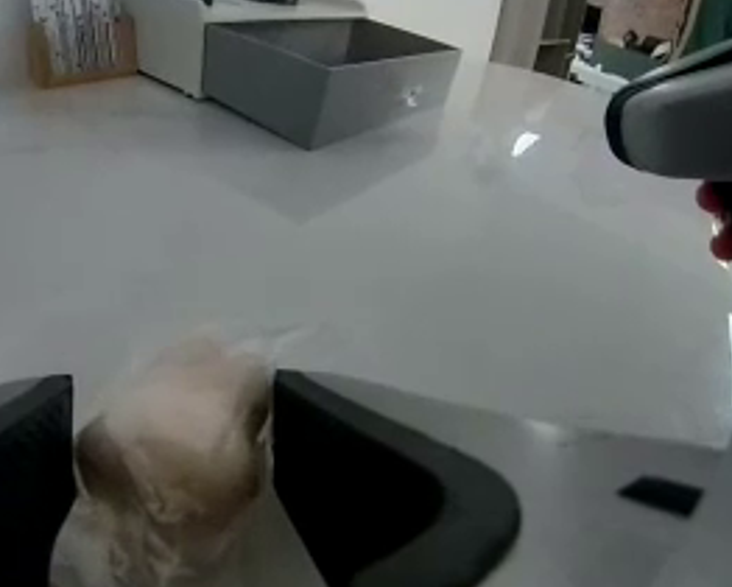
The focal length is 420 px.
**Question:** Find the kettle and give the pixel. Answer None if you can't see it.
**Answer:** None

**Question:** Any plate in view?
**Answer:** No.

